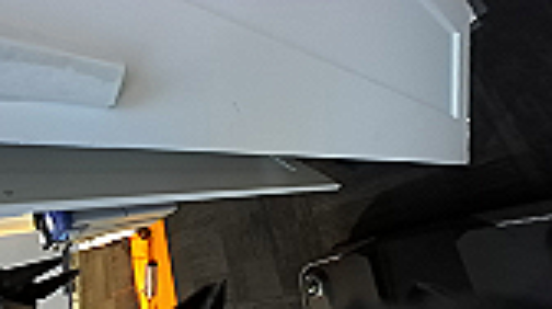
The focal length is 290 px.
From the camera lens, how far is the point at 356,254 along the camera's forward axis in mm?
697

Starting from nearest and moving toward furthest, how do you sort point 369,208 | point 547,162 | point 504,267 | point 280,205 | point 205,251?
point 504,267
point 547,162
point 369,208
point 280,205
point 205,251

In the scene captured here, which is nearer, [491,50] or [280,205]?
[491,50]

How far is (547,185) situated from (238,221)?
1.142 metres

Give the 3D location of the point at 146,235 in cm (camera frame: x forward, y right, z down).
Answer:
(213.8, -91.1, 58.2)

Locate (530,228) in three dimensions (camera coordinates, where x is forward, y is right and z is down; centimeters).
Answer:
(47.6, 43.9, 12.0)

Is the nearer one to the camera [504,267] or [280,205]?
[504,267]

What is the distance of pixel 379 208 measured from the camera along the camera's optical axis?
934mm

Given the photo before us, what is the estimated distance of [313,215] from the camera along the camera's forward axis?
1117 millimetres

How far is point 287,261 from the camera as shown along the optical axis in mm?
1199

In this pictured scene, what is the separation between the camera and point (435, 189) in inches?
32.29

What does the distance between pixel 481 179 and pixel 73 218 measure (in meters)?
1.675

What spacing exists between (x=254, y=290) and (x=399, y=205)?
31.58 inches

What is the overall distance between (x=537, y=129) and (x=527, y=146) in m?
0.042

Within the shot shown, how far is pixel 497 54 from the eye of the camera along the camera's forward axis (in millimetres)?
731

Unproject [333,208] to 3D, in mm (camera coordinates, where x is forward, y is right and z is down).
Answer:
(1054, 240, 190)

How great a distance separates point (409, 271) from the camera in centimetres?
64.2

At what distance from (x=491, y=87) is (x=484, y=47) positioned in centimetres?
10.8

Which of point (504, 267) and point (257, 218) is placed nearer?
point (504, 267)

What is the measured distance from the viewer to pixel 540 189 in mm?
665

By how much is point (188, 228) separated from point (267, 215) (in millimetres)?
703

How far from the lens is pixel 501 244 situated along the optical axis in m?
0.501

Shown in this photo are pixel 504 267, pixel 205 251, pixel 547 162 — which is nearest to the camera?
pixel 504 267
